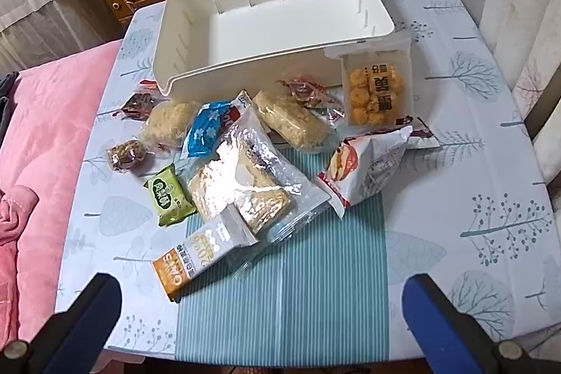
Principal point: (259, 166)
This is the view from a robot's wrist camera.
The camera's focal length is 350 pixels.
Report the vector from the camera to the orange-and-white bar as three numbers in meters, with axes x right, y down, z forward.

[-0.064, 0.078, 0.362]

